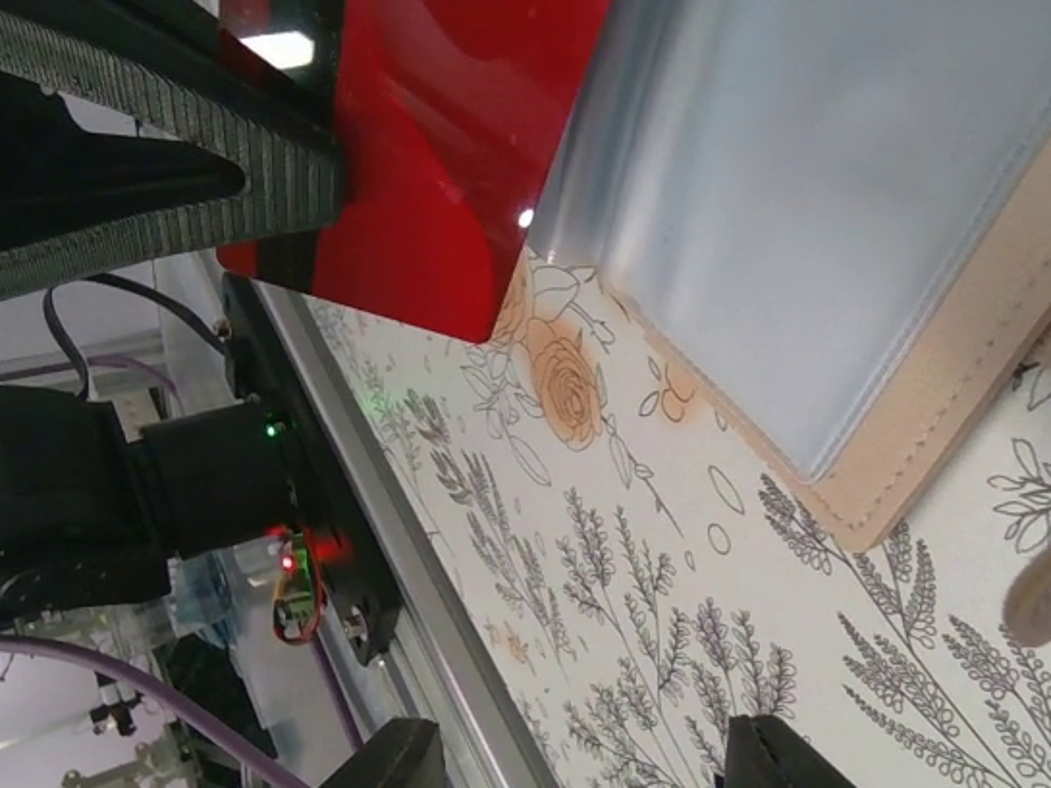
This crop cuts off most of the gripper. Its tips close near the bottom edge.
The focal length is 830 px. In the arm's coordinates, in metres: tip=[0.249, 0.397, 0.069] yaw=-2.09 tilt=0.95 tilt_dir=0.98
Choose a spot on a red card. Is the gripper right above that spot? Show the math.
Red card: at (434, 151)
Spot straight below the gripper: (918, 596)
Offset right in the picture ≈ -0.069 m
Offset up in the picture ≈ 0.065 m
Picture right, in the arm's axes = (cos(yaw), sin(yaw)) = (cos(-2.09), sin(-2.09)) = (-0.496, -0.868)
Picture up, in the arm's axes = (-sin(yaw), cos(yaw)) = (0.868, -0.496)
Move = offset right × picture right + offset up × picture up = -0.069 × (-0.496, -0.868) + 0.065 × (0.868, -0.496) = (0.091, 0.028) m
Target = tip + move = (0.249, 0.397) + (0.091, 0.028) = (0.340, 0.425) m
Length of the move = √(0.091² + 0.028²) = 0.095 m
Lined up (within 0.02 m)? 0.095 ≥ 0.02, so no
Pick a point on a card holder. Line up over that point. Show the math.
Card holder: at (915, 228)
Spot straight below the gripper: (918, 596)
Offset right in the picture ≈ -0.005 m
Offset up in the picture ≈ 0.055 m
Picture right, in the arm's axes = (cos(yaw), sin(yaw)) = (cos(-2.09), sin(-2.09)) = (-0.496, -0.868)
Picture up, in the arm's axes = (-sin(yaw), cos(yaw)) = (0.868, -0.496)
Move = offset right × picture right + offset up × picture up = -0.005 × (-0.496, -0.868) + 0.055 × (0.868, -0.496) = (0.050, -0.023) m
Target = tip + move = (0.249, 0.397) + (0.050, -0.023) = (0.299, 0.374) m
Length of the move = √(0.050² + (-0.023)²) = 0.055 m
Lined up already (within 0.02 m)? 0.055 ≥ 0.02, so no
